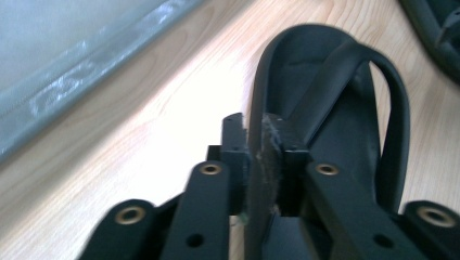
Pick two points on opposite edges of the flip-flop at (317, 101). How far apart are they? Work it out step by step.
Physical size ~ 13.3 cm
Edges: (256, 78), (408, 137)
Apparent size = sqrt((408 - 256)**2 + (137 - 78)**2) = 163 px
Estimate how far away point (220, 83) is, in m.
0.221
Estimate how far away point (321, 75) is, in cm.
17.2
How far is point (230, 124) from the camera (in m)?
0.099
